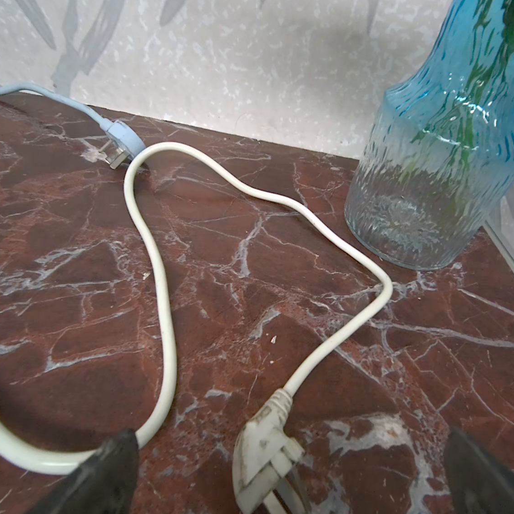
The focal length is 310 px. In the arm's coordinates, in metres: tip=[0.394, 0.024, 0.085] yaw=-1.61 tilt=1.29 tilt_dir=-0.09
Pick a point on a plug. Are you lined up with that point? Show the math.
Plug: pixel (267, 452)
Where the gripper would land if it went straight down: (271, 485)
Gap right in the picture ≈ -0.002 m
Gap up in the picture ≈ 0.012 m
Picture right, in the arm's axes = (cos(yaw), sin(yaw)) = (cos(-1.61), sin(-1.61)) = (-0.039, -0.999)
Picture up, in the arm's axes = (-sin(yaw), cos(yaw)) = (0.999, -0.039)
Move = gap right × picture right + gap up × picture up = -0.002 × (-0.039, -0.999) + 0.012 × (0.999, -0.039) = (0.012, 0.002) m
Goal = tip + move = (0.394, 0.024) + (0.012, 0.002) = (0.406, 0.026) m
Length of the move = √(0.012² + 0.002²) = 0.012 m
Lined up (within 0.02 m)? 0.012 < 0.02, so yes
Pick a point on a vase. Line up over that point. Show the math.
Vase: pixel (449, 150)
Where the gripper would land if it went straight down: (271, 485)
Gap right in the picture ≈ 0.109 m
Gap up in the picture ≈ 0.178 m
Picture right, in the arm's axes = (cos(yaw), sin(yaw)) = (cos(-1.61), sin(-1.61)) = (-0.039, -0.999)
Picture up, in the arm's axes = (-sin(yaw), cos(yaw)) = (0.999, -0.039)
Move = gap right × picture right + gap up × picture up = 0.109 × (-0.039, -0.999) + 0.178 × (0.999, -0.039) = (0.174, -0.116) m
Goal = tip + move = (0.394, 0.024) + (0.174, -0.116) = (0.568, -0.092) m
Length of the move = √(0.174² + (-0.116)²) = 0.209 m
Lined up before the move (within 0.02 m)? 0.209 ≥ 0.02, so no
